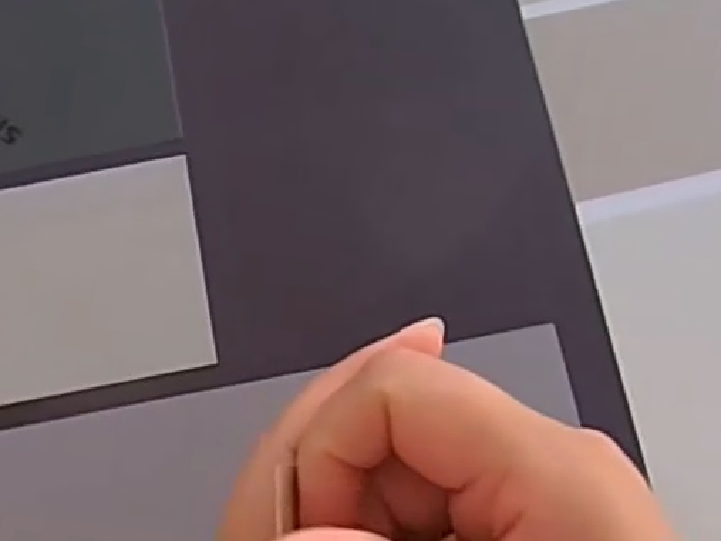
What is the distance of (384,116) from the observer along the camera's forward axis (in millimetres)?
354

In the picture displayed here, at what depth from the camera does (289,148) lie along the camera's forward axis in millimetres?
352

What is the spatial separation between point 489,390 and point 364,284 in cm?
15.6

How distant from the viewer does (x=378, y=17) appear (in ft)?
1.181

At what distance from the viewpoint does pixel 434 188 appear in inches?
13.64

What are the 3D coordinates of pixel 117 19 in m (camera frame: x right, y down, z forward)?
(-0.097, -0.100, 0.357)

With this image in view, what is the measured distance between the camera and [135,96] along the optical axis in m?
0.350

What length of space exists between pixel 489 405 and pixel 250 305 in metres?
0.166

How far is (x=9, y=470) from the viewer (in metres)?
0.321

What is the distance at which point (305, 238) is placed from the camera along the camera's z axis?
34.5cm

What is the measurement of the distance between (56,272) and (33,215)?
0.025 meters

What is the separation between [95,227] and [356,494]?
0.184 m

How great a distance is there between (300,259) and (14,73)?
0.445ft

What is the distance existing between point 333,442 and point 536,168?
0.602 ft

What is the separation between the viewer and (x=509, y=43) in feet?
1.157

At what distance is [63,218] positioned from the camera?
1.119 feet

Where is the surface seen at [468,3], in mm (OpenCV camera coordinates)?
(42, -105, 359)

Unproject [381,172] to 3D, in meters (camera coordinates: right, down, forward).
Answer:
(0.008, -0.038, 0.350)
